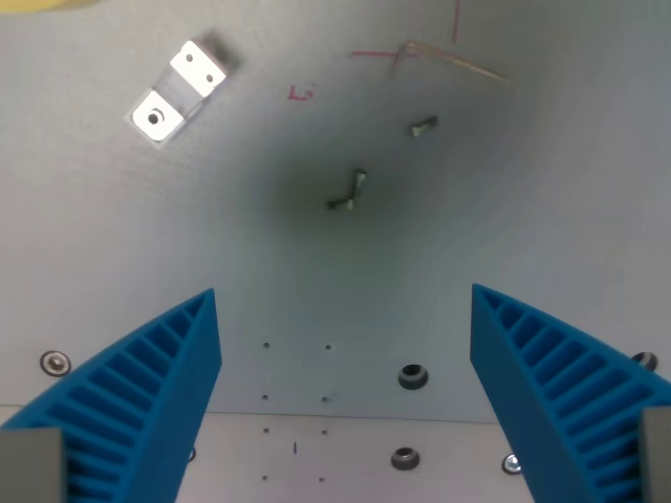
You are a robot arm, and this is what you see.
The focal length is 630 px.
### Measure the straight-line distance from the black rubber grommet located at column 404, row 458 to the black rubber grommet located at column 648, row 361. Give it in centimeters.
roughly 16.0 cm

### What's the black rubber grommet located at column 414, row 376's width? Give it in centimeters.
roughly 1.8 cm

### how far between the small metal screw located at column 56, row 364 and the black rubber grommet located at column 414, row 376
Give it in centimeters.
roughly 21.3 cm

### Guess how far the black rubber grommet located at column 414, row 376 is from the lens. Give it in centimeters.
roughly 38.7 cm

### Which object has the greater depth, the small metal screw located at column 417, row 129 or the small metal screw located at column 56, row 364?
the small metal screw located at column 56, row 364

